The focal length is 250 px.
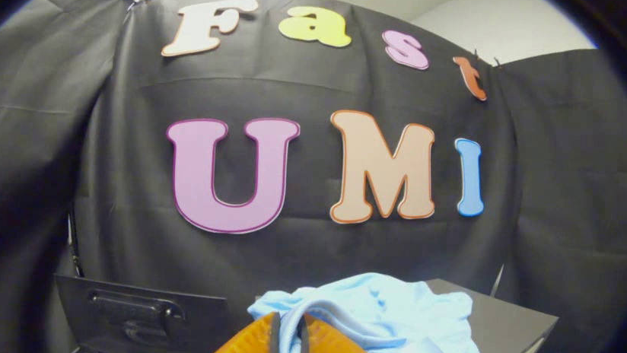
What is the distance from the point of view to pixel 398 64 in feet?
2.319

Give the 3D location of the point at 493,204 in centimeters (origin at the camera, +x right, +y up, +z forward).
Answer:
(65.9, -8.4, 73.3)

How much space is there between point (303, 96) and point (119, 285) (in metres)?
0.596

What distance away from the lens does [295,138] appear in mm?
565

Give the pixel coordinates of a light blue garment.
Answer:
[395, 319]

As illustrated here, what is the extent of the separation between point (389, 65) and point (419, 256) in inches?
26.00

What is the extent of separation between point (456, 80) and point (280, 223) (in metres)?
0.882

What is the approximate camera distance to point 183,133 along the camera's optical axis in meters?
0.524

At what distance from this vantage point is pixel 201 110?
0.534 m

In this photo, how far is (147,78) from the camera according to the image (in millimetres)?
507

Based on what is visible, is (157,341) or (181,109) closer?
(157,341)

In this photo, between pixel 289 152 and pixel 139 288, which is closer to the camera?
pixel 139 288

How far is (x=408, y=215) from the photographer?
0.615m

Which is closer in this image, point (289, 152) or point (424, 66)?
point (289, 152)

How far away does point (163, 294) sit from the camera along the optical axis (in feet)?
0.952

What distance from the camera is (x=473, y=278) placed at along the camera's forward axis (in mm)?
674

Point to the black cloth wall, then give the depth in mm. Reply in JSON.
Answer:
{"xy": [296, 255], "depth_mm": 549}

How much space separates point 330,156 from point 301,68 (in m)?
0.283

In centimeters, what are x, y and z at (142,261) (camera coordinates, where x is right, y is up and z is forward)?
(-41.6, -22.2, 46.9)
